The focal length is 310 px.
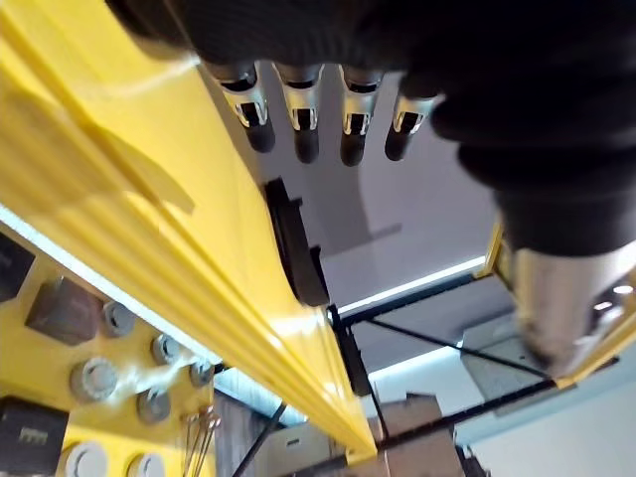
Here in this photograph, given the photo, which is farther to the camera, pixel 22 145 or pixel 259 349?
pixel 259 349

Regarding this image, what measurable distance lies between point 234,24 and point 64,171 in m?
0.11

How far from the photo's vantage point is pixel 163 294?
192mm

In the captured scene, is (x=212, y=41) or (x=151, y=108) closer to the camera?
(x=212, y=41)

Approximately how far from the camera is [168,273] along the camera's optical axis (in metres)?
0.18

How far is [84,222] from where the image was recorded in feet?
0.48

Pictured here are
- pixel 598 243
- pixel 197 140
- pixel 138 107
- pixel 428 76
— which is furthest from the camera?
pixel 197 140

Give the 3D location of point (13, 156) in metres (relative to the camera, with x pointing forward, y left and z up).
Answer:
(0.118, 0.120, 0.039)

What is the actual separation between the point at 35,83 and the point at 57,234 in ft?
0.23

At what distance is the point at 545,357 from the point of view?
0.760ft

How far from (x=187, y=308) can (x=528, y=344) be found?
0.25 metres

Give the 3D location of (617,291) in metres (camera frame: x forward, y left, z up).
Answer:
(0.158, -0.149, -0.018)

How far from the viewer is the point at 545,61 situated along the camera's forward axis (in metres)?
0.06

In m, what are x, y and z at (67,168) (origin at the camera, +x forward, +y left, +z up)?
(0.127, 0.106, 0.036)

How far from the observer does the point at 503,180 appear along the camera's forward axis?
0.07 m

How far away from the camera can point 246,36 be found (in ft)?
0.23

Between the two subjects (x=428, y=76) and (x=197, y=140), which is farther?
(x=197, y=140)

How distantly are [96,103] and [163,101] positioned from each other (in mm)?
90

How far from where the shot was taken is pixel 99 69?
0.455ft

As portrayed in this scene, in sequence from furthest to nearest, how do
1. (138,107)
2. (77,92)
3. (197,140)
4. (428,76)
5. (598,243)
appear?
(197,140)
(138,107)
(77,92)
(598,243)
(428,76)

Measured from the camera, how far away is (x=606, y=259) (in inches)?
3.71

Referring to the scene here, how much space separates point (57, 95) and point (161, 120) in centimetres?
9.0

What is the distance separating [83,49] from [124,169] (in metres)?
0.05
